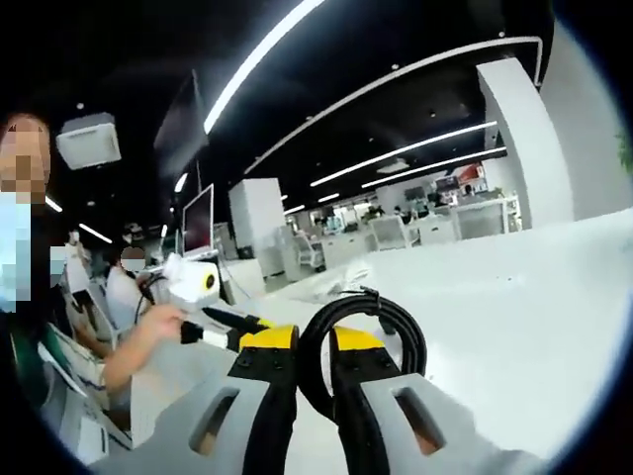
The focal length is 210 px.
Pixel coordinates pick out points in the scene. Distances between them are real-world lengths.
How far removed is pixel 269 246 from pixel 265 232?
0.352m

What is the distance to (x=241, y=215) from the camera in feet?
15.560

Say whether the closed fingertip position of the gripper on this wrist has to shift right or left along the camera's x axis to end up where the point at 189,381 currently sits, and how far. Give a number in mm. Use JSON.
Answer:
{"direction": "left", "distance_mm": 202}

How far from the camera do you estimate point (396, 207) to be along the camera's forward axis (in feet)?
16.484

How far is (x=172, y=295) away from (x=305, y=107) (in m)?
3.136

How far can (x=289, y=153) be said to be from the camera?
4.220m

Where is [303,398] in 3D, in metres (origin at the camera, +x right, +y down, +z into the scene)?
(-0.014, 0.187, 0.186)

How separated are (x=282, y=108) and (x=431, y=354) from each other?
319.1cm

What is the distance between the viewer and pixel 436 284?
43.0 centimetres

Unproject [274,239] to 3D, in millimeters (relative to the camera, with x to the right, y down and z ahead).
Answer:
(-919, 90, 4650)

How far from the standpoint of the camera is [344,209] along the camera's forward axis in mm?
5399

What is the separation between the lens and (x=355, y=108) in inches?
112.25

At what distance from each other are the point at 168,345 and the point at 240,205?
187.07 inches

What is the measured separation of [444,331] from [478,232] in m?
1.349

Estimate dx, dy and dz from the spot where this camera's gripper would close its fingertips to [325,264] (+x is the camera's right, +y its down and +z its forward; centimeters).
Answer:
(15.5, 39.3, 310.6)

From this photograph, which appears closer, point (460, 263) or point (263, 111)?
point (460, 263)

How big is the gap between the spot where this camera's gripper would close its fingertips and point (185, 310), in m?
0.224

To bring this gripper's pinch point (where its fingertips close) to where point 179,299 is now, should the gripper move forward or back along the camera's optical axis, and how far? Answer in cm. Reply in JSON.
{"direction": "forward", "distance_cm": 10.2}

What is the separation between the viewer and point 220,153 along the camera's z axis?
350.3cm

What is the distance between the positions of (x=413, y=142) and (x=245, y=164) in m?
3.800

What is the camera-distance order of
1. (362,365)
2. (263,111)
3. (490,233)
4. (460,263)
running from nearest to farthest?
(362,365)
(460,263)
(490,233)
(263,111)

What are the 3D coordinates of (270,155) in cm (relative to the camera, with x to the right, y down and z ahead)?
(-95.9, -172.0, 417.9)

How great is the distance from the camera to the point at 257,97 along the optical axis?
2.254m

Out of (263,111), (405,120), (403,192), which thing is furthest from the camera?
(403,192)

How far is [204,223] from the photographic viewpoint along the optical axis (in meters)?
0.693

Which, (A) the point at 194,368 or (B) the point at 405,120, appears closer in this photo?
(A) the point at 194,368

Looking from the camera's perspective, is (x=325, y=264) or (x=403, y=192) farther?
(x=403, y=192)
